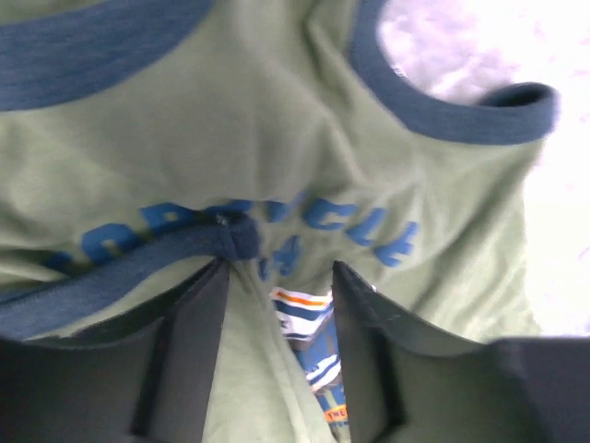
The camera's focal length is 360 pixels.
The navy-edged strap located at 517,114 right of the gripper? (yes/no) Answer: yes
would 80 mm of forward travel leave the gripper short of the navy-edged strap located at 517,114
(yes/no) Answer: no
